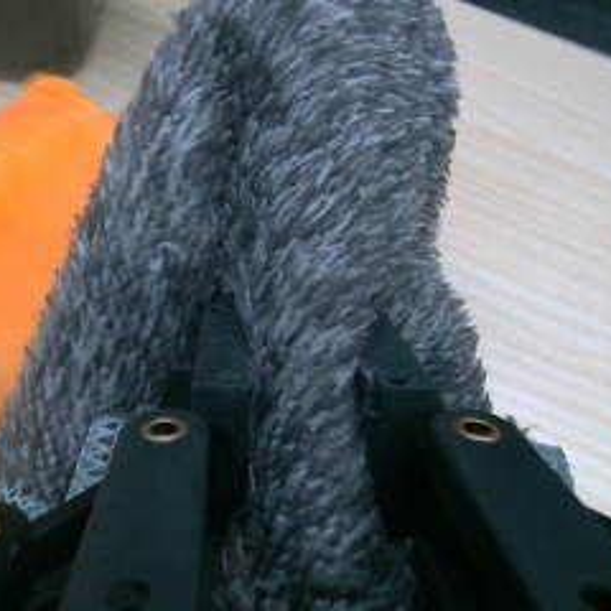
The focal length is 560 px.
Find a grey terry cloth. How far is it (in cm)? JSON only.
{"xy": [301, 164], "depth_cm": 8.7}
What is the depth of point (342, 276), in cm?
8.3
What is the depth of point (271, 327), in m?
0.08
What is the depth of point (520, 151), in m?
0.31
